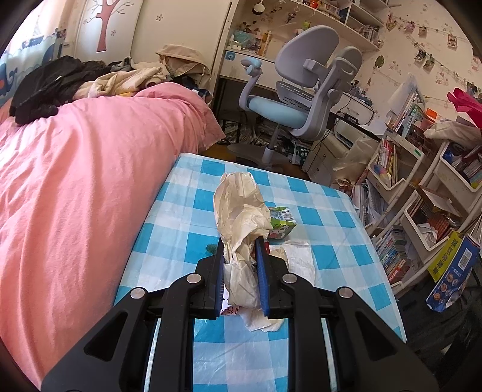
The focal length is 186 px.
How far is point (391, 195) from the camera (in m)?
0.72
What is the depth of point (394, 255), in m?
0.67
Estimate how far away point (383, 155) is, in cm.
80.3
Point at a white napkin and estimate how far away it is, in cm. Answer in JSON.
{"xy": [296, 256], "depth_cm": 29.9}
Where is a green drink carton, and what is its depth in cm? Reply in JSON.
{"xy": [282, 222], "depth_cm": 30.1}
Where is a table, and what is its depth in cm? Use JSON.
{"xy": [187, 217], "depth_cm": 30.6}
